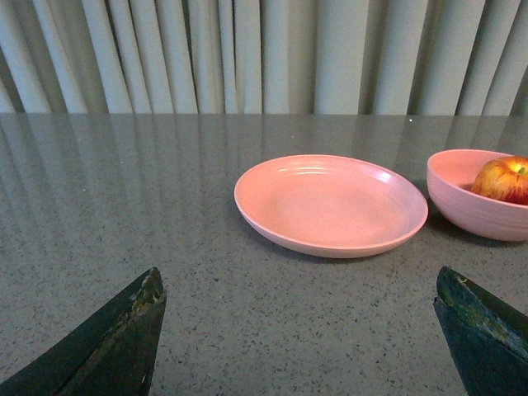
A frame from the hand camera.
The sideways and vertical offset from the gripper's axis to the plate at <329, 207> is 6cm right and 11cm down.
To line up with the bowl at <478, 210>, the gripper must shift right.
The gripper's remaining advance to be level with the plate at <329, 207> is 23cm.
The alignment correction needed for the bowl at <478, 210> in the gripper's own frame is 18cm right and 8cm down.
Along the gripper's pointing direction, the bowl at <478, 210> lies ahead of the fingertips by 16cm.
